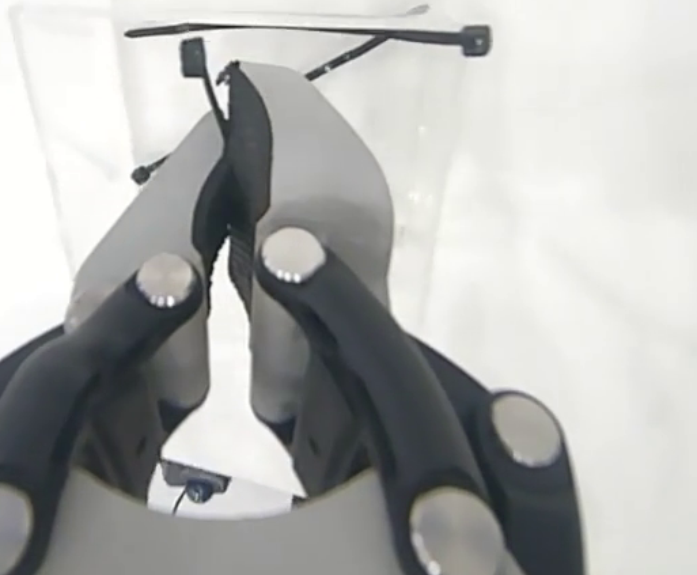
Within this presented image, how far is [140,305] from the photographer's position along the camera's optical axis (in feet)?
0.241

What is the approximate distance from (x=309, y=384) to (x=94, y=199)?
136mm

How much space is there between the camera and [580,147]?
0.535ft

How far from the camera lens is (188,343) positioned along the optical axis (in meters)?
0.080

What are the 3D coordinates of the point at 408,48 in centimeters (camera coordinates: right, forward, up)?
(1.6, 14.6, 5.9)

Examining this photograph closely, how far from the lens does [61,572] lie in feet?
0.221

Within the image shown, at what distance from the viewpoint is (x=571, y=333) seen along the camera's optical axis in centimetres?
20.9

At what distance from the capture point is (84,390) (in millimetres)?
69

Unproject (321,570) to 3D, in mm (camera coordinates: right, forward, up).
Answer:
(-4, 75, -28)

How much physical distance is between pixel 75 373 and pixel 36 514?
0.045ft

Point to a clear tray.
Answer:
(38, 84)

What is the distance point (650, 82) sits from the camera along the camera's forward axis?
14.9cm

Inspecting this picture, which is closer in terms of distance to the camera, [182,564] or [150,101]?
[182,564]

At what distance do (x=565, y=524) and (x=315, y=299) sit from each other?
3.4 cm

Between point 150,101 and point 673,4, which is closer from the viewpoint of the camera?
point 673,4

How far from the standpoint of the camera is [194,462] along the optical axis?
0.290 m

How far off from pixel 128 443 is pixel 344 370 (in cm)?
2.8

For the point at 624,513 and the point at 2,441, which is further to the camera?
the point at 624,513
